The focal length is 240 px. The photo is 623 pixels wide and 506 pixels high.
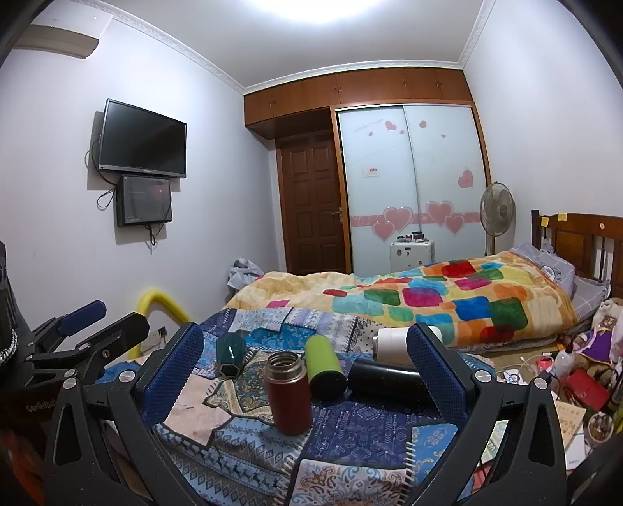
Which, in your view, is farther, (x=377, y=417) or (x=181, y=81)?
(x=181, y=81)

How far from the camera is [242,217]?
7.838 ft

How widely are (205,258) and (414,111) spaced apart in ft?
7.832

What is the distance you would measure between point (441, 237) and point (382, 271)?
0.675 metres

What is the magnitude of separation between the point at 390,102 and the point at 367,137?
471 millimetres

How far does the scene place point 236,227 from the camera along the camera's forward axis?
2277 mm

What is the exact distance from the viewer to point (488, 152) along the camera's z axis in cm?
168.4

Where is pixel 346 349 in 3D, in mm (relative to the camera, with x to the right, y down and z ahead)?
(125, 274, 683)

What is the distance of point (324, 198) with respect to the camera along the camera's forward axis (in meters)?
2.920

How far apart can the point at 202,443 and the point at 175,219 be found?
1.560 m

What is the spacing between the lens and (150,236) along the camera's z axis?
4.212 ft

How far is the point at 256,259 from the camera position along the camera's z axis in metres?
2.630

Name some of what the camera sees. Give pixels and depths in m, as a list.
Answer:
- dark red flask (288, 392): 0.272 m
- fan (497, 210): 1.379 m
- patchwork cloth (351, 432): 0.275 m

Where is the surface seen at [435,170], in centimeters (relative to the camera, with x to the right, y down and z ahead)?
(124.6, -83.7, 194.3)

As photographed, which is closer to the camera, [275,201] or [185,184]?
[185,184]

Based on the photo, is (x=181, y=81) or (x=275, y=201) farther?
(x=275, y=201)

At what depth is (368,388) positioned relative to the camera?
0.343 metres

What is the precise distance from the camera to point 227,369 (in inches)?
17.58
